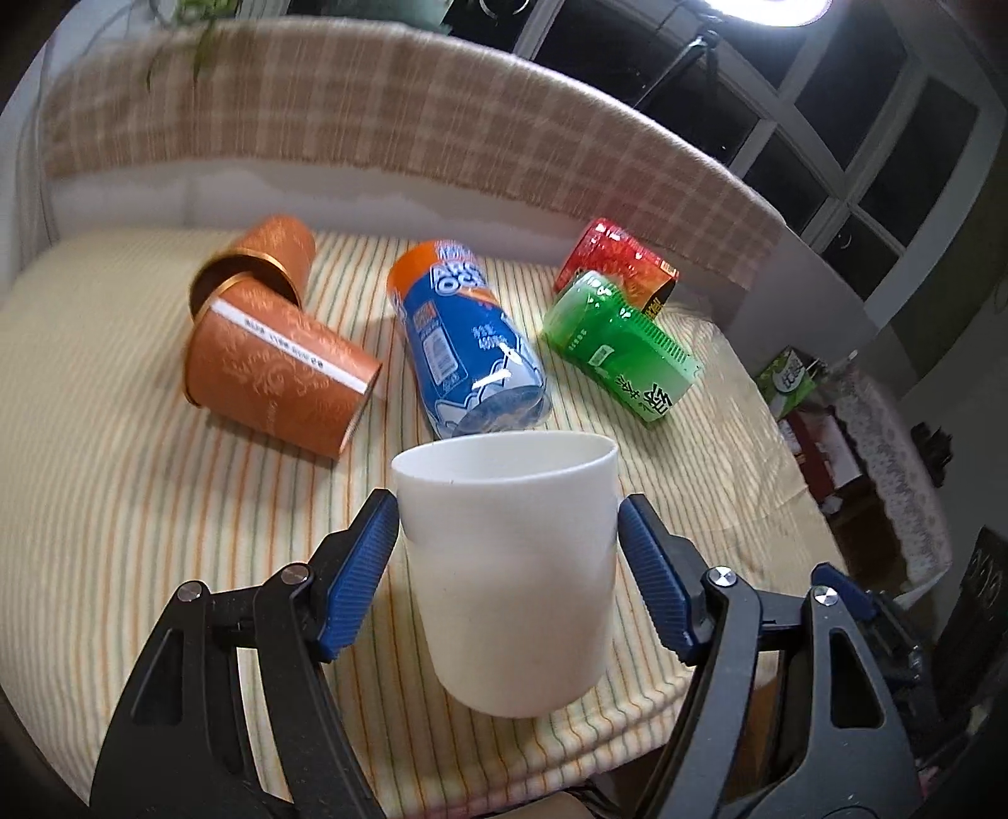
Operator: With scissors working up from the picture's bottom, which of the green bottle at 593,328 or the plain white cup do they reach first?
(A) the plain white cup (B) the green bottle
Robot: (A) the plain white cup
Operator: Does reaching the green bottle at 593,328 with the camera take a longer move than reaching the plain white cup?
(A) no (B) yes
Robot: (B) yes
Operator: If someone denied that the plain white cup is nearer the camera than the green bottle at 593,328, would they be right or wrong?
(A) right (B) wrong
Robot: (B) wrong
